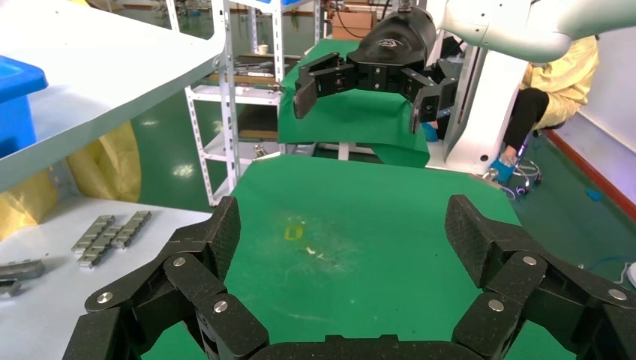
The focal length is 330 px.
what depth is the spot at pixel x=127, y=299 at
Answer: It's roughly 9.2 centimeters from the lens.
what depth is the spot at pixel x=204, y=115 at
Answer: It's roughly 284.3 centimeters from the lens.
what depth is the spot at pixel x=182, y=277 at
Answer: It's roughly 9.8 centimeters from the lens.
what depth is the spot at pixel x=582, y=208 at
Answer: It's roughly 210.6 centimeters from the lens.
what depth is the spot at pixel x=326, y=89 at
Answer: It's roughly 32.4 centimeters from the lens.
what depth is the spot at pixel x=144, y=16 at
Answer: It's roughly 427.9 centimeters from the lens.
